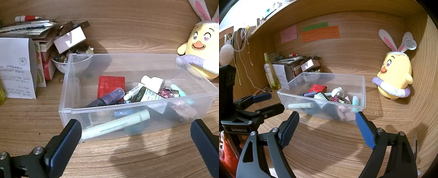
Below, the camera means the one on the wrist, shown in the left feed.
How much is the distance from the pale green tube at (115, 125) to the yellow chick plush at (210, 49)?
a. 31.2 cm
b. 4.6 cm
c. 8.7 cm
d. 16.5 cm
a
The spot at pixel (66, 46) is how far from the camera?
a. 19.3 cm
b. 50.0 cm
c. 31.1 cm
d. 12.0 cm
c
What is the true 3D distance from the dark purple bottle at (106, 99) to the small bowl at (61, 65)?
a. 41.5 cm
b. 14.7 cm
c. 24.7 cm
b
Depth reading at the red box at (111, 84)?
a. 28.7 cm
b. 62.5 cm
a
